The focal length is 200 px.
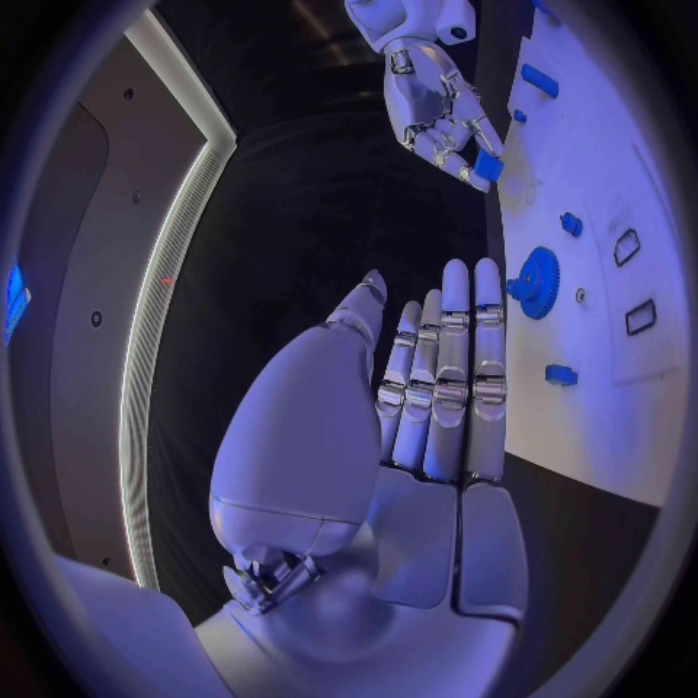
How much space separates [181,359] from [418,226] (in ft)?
3.65

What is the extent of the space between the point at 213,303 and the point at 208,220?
0.46m

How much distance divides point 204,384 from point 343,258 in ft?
2.26

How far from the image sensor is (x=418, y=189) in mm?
618

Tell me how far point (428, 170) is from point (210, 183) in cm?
122.4

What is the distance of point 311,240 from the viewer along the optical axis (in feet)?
2.18

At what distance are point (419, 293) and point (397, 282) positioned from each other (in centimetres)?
7.2

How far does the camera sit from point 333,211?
0.67 metres

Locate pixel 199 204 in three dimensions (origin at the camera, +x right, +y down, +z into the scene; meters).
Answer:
(-0.912, -0.703, 0.850)

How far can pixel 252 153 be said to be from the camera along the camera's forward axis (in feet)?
2.75

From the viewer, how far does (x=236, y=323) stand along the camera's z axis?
68.2 cm

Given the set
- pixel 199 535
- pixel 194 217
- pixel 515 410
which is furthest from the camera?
pixel 194 217

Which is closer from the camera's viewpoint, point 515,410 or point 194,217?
point 515,410

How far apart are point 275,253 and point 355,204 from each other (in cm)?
33.5

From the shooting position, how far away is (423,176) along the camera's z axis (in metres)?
0.62

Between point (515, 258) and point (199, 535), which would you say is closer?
point (515, 258)

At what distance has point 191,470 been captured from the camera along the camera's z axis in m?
0.65

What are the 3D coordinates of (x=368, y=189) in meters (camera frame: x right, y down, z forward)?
(0.062, -0.489, 0.655)

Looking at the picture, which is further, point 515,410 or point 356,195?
point 356,195

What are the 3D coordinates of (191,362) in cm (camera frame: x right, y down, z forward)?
(-72.1, 4.4, 71.4)

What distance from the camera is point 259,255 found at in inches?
27.68

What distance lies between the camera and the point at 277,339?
2.094 ft

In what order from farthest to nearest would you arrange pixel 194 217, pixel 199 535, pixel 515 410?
pixel 194 217 > pixel 199 535 > pixel 515 410
